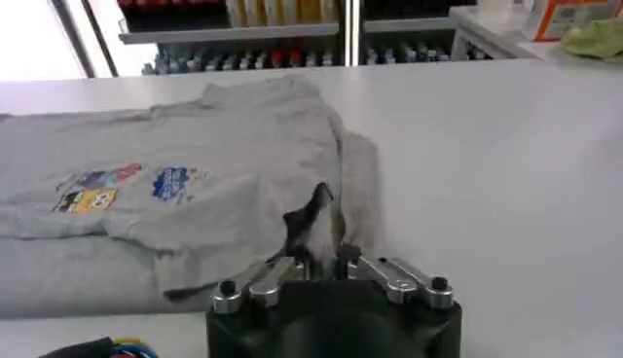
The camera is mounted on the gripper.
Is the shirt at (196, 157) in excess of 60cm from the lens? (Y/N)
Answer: N
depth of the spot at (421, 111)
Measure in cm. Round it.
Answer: 45
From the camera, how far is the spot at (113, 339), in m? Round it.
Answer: 0.21
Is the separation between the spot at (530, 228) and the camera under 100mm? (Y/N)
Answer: N
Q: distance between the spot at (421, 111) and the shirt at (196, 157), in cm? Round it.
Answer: 31
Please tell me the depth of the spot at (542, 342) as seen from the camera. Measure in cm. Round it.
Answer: 20
